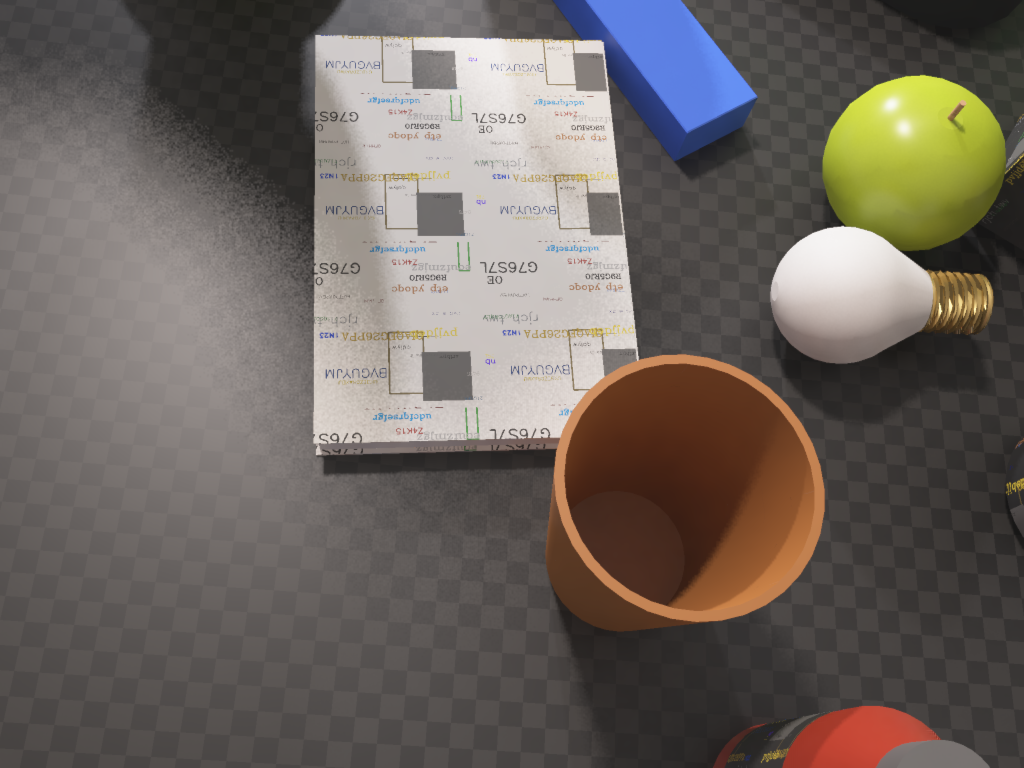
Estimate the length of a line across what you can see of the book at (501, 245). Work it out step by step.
Real size ≈ 12.8 cm
Opposite edges: (315, 245), (625, 245)
Apparent size = 625 - 315 = 310 px
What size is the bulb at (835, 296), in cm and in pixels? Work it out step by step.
Real size ≈ 7.5 cm
Opposite edges: (772, 311), (947, 271)
Apparent size = sqrt((947 - 772)^2 + (311 - 271)^2) = 180 px
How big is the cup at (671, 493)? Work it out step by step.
Real size ≈ 8.1 cm
Opposite edges: (552, 493), (823, 493)
Apparent size = 823 - 552 = 271 px
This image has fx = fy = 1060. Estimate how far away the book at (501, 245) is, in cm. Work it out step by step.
Distance from the camera = focal length * real size / apparent size = 1060 * 12.8 / 310 = 43.8 cm
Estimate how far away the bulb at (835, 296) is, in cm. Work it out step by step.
Distance from the camera = focal length * real size / apparent size = 1060 * 7.5 / 180 = 44.2 cm
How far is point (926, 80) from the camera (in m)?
0.435
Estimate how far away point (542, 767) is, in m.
0.383
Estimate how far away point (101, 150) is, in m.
0.453
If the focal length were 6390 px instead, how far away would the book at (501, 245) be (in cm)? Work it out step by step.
Distance from the camera = focal length * real size / apparent size = 6390 * 12.8 / 310 = 263.8 cm
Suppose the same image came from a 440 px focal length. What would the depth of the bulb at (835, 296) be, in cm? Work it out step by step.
Distance from the camera = focal length * real size / apparent size = 440 * 7.5 / 180 = 18.3 cm
